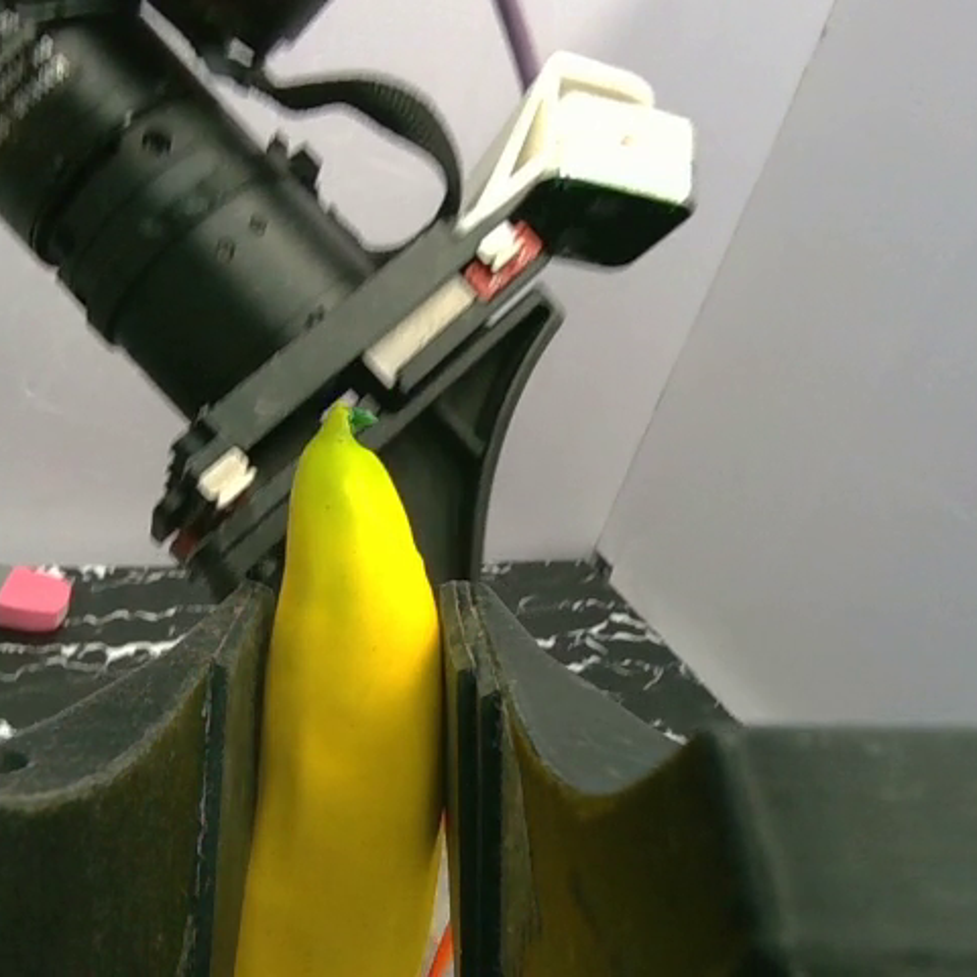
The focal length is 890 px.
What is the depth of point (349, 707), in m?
0.116
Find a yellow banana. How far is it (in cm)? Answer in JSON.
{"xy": [349, 792], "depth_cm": 11.5}
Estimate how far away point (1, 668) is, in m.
0.554
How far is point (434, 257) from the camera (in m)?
0.186
